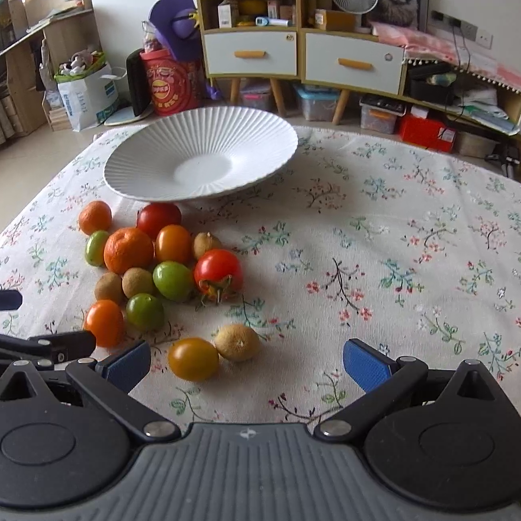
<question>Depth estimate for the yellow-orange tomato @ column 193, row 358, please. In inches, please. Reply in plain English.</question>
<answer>The yellow-orange tomato @ column 193, row 358 appears at a camera distance of 6.6in.</answer>
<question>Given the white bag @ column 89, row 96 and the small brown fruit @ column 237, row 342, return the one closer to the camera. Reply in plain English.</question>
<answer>Comparing how far the white bag @ column 89, row 96 and the small brown fruit @ column 237, row 342 are from the camera, the nearer is the small brown fruit.</answer>
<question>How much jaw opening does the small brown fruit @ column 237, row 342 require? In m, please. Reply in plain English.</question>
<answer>The real-world width of the small brown fruit @ column 237, row 342 is close to 0.028m.</answer>
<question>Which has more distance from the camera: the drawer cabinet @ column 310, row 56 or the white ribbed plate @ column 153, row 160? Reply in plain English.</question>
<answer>Of the white ribbed plate @ column 153, row 160 and the drawer cabinet @ column 310, row 56, the one farther from the camera is the drawer cabinet.</answer>
